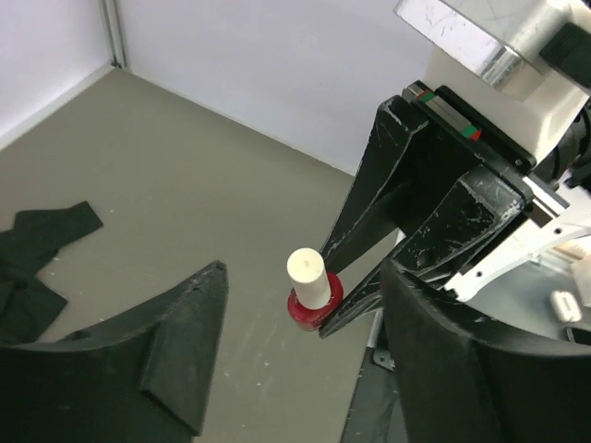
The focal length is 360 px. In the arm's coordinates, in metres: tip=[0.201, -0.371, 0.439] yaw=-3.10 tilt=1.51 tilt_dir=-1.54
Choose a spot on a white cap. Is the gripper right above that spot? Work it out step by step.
White cap: at (307, 271)
Where the gripper would land: (302, 268)
Error right in the picture ~ 0.001 m
Error up in the picture ~ -0.006 m
Picture right, in the arm's axes = (cos(yaw), sin(yaw)) = (cos(-3.10), sin(-3.10)) = (-0.999, -0.042)
Picture up, in the arm's axes = (-sin(yaw), cos(yaw)) = (0.042, -0.999)
Move = error right * picture right + error up * picture up = 0.001 * (-0.999, -0.042) + (-0.006) * (0.042, -0.999) = (-0.001, 0.006) m
Target = tip + move = (0.201, -0.371) + (-0.001, 0.006) = (0.200, -0.365) m
Length of the move = sqrt((-0.001)**2 + 0.006**2) = 0.006 m
Lined up (within 0.02 m)? 0.006 < 0.02, so yes
